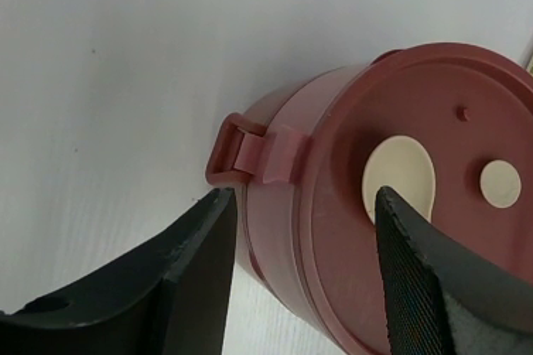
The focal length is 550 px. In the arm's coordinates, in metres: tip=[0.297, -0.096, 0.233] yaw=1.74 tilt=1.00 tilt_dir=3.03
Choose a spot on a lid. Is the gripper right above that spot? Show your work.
Lid: at (478, 113)
Spot straight below the gripper: (171, 182)
Gap right in the image ≈ 0.109 m
Gap up in the image ≈ 0.033 m
Image right, in the arm's axes = (cos(yaw), sin(yaw)) = (cos(1.74), sin(1.74)) = (-0.168, 0.986)
Image up, in the arm's axes = (-sin(yaw), cos(yaw)) = (-0.986, -0.168)
Move = gap right · image right + gap up · image up = 0.109 · (-0.168, 0.986) + 0.033 · (-0.986, -0.168) = (-0.051, 0.102) m
Target = tip + move = (0.297, -0.096) + (-0.051, 0.102) = (0.246, 0.006) m
Distance to move = √((-0.051)² + 0.102²) = 0.114 m
Lined up (within 0.02 m)? 0.114 ≥ 0.02, so no
